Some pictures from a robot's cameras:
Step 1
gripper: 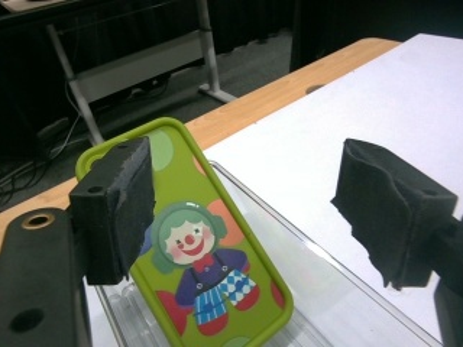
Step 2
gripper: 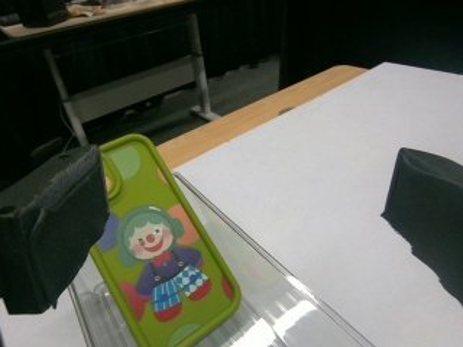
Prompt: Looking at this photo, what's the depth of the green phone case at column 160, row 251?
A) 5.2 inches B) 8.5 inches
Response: B) 8.5 inches

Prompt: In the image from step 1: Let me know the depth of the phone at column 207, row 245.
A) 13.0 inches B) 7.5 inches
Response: B) 7.5 inches

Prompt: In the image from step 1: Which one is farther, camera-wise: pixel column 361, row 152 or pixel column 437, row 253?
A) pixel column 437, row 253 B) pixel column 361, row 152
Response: B) pixel column 361, row 152

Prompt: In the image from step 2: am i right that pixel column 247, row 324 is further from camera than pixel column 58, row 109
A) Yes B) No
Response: B) No

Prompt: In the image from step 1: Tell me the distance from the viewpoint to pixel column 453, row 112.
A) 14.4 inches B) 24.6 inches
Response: A) 14.4 inches

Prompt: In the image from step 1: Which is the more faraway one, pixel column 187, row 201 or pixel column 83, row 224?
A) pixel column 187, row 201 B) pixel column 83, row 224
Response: A) pixel column 187, row 201

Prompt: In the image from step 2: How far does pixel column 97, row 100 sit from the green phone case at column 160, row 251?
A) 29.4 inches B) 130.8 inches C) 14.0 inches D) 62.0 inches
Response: D) 62.0 inches

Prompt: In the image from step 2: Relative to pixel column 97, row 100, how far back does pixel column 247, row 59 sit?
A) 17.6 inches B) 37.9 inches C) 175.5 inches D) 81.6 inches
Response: B) 37.9 inches

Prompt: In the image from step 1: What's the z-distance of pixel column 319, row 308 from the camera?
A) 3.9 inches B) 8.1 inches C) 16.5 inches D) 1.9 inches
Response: B) 8.1 inches

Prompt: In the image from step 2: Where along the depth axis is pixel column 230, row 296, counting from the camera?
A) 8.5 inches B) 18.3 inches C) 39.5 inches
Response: A) 8.5 inches

